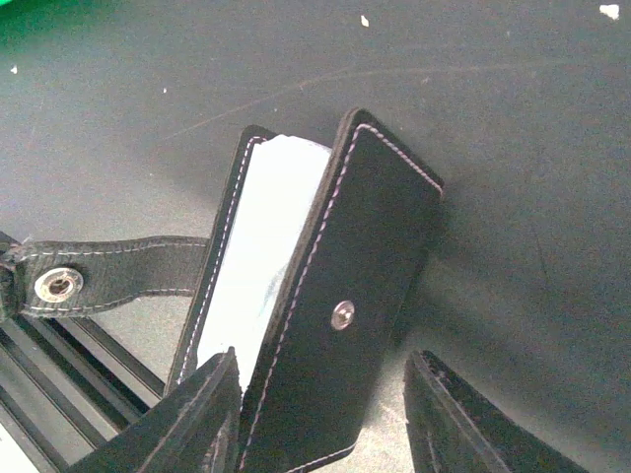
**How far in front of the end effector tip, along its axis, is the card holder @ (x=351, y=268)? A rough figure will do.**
1 in

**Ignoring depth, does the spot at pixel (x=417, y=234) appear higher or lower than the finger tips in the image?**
higher

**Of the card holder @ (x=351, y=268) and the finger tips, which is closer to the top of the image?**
the card holder @ (x=351, y=268)

